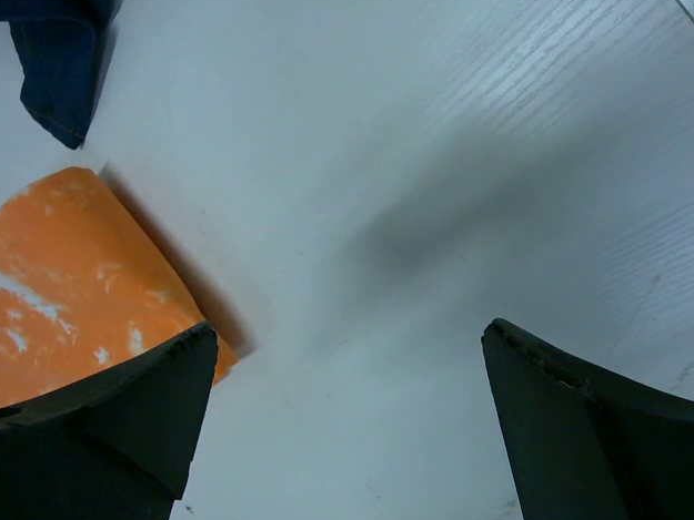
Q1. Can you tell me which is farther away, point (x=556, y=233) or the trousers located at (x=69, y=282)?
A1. The trousers located at (x=69, y=282) is deeper.

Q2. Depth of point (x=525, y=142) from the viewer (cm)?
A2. 18.6 centimeters from the camera.

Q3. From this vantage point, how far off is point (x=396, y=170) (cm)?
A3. 21.6 centimeters, roughly.

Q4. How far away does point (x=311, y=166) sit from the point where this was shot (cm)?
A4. 23.7 centimeters.

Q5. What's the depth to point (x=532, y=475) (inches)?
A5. 4.2 inches from the camera.

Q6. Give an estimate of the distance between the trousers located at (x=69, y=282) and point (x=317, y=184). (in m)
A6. Around 0.192 meters.

